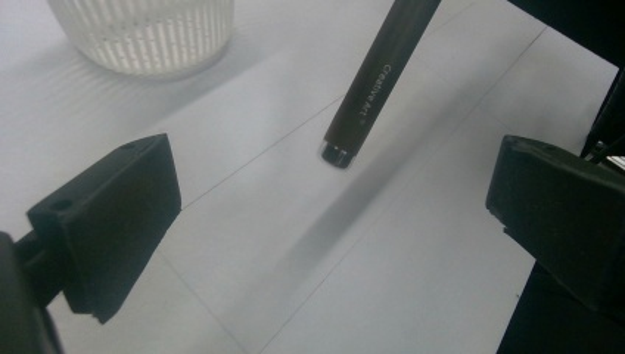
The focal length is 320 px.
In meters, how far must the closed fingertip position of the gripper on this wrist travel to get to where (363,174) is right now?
0.14

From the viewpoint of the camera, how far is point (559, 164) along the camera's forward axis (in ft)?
0.22

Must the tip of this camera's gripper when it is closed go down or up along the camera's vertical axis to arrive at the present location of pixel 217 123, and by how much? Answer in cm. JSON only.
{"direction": "up", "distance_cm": 3.6}

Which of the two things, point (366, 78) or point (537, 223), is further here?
point (366, 78)

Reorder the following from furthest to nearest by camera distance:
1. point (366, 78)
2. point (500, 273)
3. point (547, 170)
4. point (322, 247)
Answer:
point (500, 273), point (322, 247), point (366, 78), point (547, 170)

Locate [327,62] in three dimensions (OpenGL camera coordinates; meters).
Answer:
(0.014, 0.108, -0.301)

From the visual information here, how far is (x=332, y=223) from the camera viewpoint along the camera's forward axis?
8.60 inches

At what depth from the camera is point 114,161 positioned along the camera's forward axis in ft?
0.23

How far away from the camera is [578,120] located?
1.160 ft

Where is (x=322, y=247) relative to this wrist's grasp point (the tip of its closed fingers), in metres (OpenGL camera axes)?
(0.001, -0.050, -0.100)

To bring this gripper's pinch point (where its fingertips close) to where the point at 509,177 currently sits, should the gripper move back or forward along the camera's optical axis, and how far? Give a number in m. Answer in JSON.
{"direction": "back", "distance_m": 0.028}

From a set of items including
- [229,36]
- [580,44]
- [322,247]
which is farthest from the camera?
[580,44]

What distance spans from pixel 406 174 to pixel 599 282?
0.20 m

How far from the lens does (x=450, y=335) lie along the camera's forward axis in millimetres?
199

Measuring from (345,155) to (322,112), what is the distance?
12.5cm

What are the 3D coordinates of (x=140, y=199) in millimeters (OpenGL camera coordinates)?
(-39, -5, -73)

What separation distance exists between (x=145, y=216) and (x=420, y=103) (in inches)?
11.02

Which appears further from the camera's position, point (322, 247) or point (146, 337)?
point (322, 247)

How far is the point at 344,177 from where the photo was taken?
240 millimetres

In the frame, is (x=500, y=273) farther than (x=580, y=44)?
No

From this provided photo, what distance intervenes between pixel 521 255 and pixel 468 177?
0.234ft

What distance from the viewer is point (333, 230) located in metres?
0.22

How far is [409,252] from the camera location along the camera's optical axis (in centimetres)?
22.1

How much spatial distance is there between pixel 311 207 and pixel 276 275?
2.06 inches

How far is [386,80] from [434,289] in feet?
0.47

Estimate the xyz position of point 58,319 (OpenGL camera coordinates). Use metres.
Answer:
(-0.126, -0.070, -0.157)

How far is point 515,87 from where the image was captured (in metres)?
0.35
